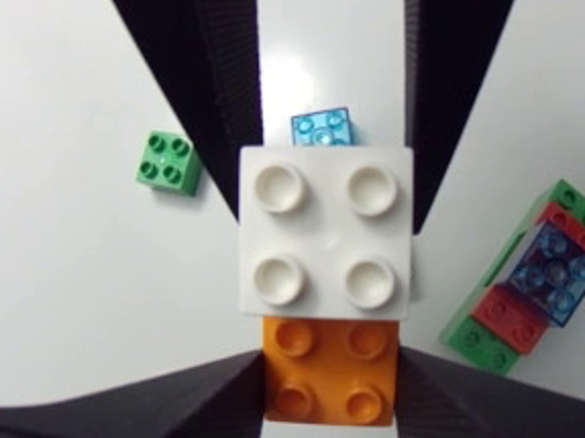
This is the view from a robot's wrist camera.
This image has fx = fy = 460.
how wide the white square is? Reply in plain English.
In reality, the white square is 3.1cm wide.
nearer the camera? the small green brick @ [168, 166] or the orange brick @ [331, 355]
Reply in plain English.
Of the small green brick @ [168, 166] and the orange brick @ [331, 355], the lower depth value goes to the orange brick.
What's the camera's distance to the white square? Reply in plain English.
The depth at the white square is 8.1cm.
